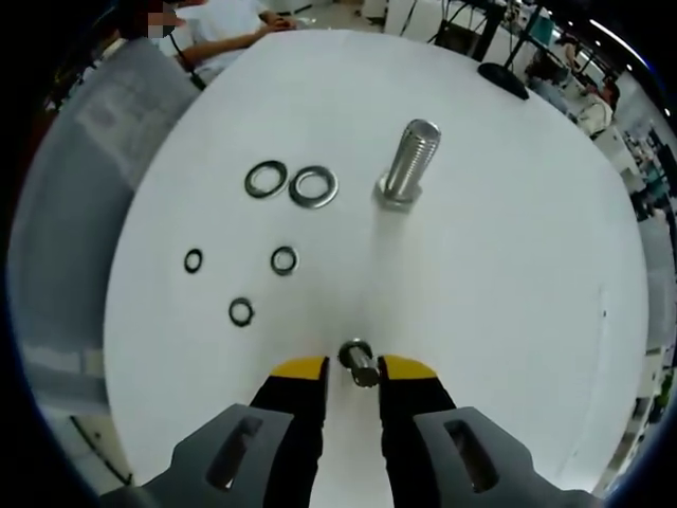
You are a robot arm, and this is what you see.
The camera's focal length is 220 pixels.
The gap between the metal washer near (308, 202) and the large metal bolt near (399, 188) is 27 mm.
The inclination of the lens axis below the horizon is 74°.
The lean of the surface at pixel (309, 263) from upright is 90°.
